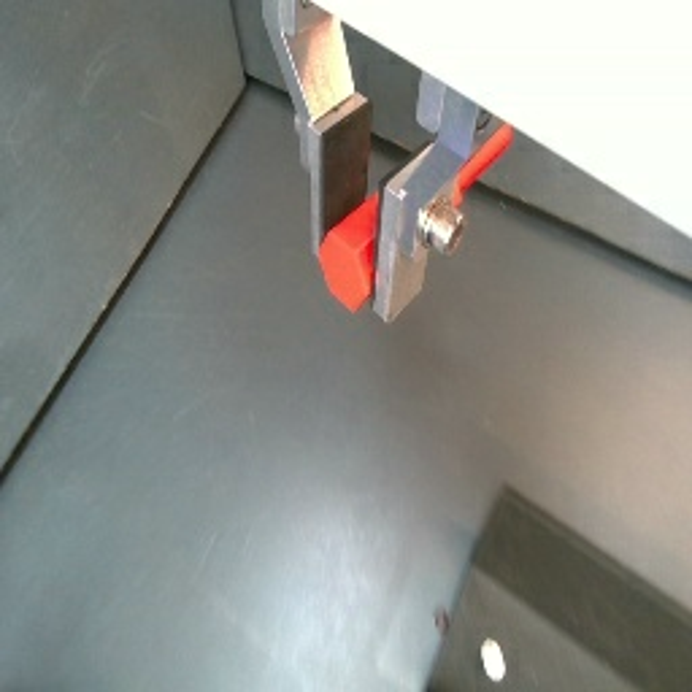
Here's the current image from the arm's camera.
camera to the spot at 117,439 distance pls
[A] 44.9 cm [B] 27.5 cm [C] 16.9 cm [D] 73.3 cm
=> B
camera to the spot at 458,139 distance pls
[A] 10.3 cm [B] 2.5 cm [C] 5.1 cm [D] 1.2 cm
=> A
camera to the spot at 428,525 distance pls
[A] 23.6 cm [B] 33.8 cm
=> A
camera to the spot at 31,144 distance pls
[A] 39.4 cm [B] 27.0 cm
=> B
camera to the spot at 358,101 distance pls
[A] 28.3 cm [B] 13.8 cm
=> B
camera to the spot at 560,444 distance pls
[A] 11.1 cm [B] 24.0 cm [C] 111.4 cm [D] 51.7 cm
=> B
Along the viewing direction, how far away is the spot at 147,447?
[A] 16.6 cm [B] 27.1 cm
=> B
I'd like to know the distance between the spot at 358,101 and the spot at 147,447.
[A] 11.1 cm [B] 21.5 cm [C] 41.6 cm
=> B
